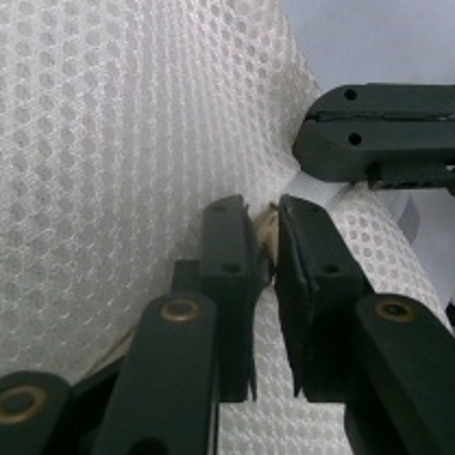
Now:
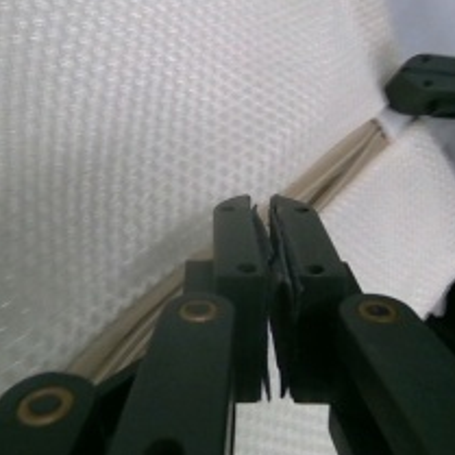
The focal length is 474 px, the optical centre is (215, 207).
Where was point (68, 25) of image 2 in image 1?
out of view
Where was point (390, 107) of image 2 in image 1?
[305, 174]
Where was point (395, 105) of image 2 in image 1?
[311, 171]
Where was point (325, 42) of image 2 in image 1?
[144, 96]
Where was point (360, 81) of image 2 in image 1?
[236, 148]
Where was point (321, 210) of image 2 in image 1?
hidden
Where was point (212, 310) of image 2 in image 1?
on the gripper
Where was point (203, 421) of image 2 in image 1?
on the gripper
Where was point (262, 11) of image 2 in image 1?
out of view
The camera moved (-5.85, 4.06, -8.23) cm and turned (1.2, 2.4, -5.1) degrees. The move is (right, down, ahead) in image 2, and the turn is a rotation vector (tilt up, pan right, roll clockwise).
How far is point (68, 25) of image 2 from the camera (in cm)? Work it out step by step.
Match in image 1: out of view, so can't triangulate
Depth by eye: about 10.8 cm
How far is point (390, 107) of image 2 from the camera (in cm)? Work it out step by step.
Match in image 1: (305, 174)
Lens distortion: small
Corrected for the turn = (305, 174) rotated by (-1.2, -2.4, 5.1) degrees = (287, 191)
Shift in x = 287 - 390 = -103 px
Pixels from centre = 287 - 215 = 72 px
Depth = (focal length * move right - pixels from centre * move ahead) / shift = (474 * (-5.85) - 72 * (-8.23)) / (-103) = (-2772.9 - (-592.56)) / (-103) = -2180.34 / (-103) = 21.2 cm
